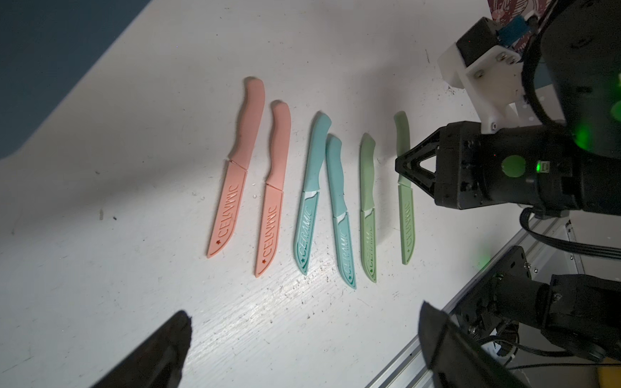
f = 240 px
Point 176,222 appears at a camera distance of 21.6 cm.
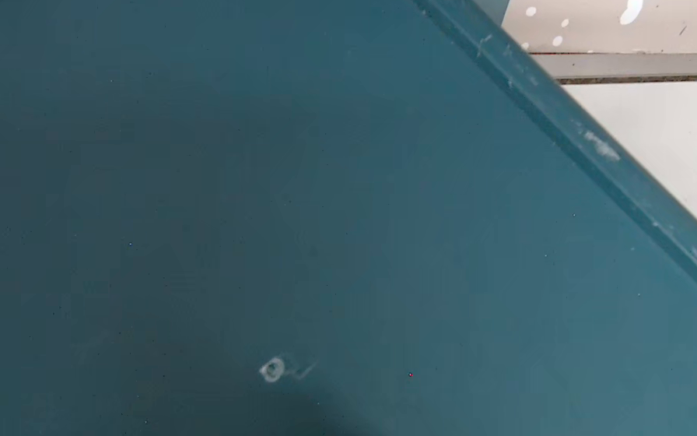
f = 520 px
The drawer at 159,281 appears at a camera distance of 10.4 cm.
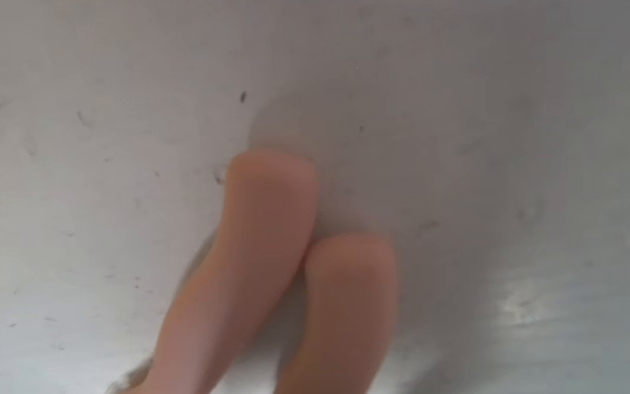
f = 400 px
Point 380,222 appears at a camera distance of 7.8 cm.
